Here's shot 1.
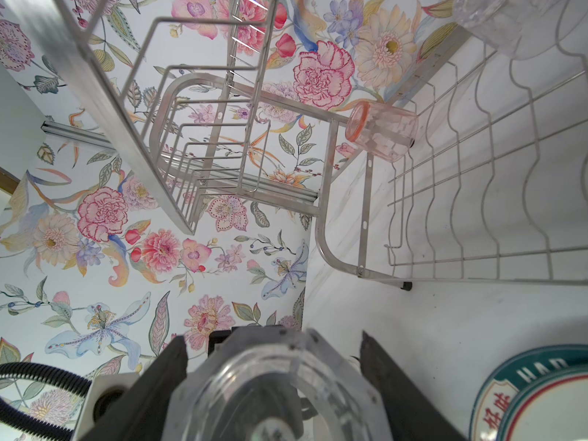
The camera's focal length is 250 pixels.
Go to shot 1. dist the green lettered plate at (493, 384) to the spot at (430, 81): 41 cm
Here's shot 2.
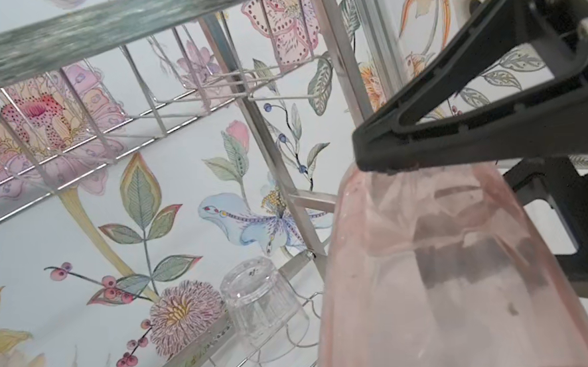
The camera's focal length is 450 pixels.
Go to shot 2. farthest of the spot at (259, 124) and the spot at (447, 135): the spot at (259, 124)
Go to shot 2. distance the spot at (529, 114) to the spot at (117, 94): 54 cm
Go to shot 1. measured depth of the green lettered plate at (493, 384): 23 cm
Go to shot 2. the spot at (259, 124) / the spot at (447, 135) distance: 36 cm
